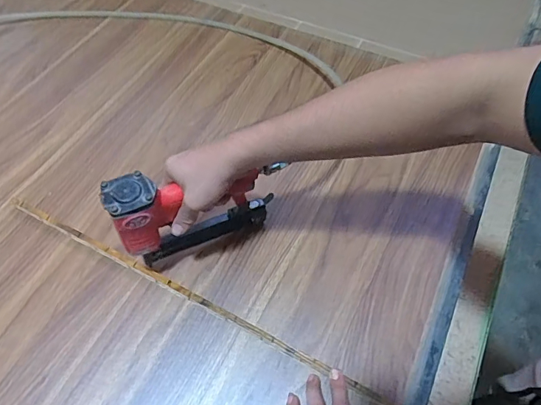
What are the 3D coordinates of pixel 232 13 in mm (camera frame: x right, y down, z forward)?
(-91, -451, 1016)

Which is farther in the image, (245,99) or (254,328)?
(245,99)

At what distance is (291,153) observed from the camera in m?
0.466

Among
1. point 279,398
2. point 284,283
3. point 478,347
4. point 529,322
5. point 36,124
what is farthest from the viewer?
point 529,322

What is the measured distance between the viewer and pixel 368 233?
0.671m

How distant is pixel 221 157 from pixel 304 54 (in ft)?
1.669

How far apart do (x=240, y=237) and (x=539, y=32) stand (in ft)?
3.525

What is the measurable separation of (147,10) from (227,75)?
0.321m

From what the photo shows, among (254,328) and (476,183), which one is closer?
(254,328)

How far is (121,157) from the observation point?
757mm

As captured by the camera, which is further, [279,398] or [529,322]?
[529,322]

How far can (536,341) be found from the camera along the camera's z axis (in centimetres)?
144.5

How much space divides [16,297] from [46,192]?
7.33 inches

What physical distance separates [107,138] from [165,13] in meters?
0.393

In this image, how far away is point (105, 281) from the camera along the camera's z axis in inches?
24.35

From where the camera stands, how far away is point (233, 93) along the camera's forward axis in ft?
2.812

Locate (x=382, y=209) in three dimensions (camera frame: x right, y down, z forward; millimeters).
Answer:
(182, 12, 694)

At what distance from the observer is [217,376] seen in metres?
0.548

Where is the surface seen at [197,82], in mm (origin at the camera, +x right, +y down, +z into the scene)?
(-152, -248, 872)

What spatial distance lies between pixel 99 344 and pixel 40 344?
83 millimetres

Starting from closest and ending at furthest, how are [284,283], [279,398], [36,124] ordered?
[279,398] → [284,283] → [36,124]

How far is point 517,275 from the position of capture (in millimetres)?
1564

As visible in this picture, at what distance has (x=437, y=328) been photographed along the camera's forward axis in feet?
1.984
